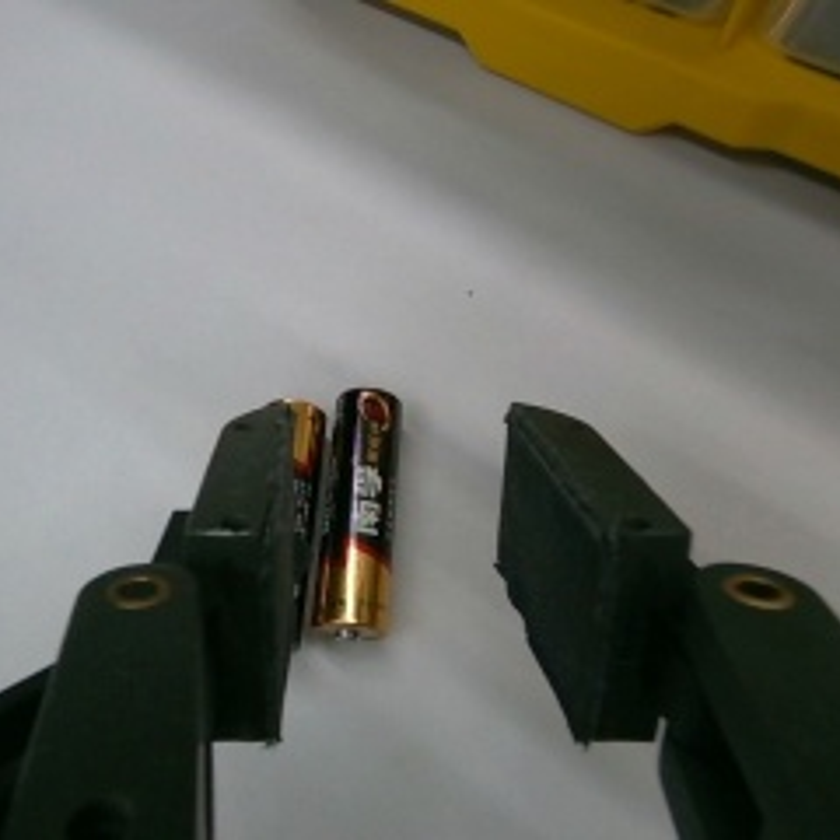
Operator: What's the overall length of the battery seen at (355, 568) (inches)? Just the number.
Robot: 2
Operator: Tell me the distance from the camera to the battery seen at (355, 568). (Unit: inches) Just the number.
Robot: 6
